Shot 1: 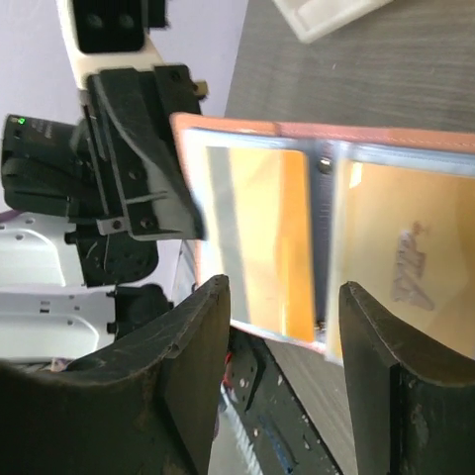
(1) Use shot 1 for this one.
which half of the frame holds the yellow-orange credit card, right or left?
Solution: right
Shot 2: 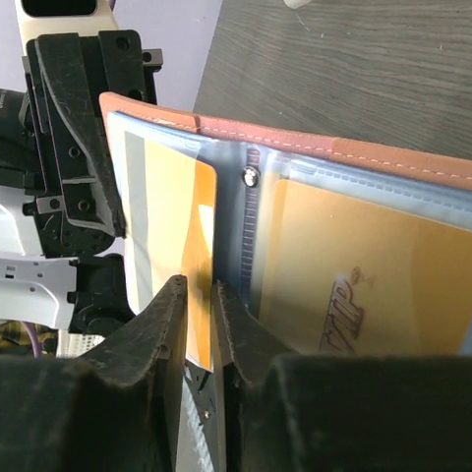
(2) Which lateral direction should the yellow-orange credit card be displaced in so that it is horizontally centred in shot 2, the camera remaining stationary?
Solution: left
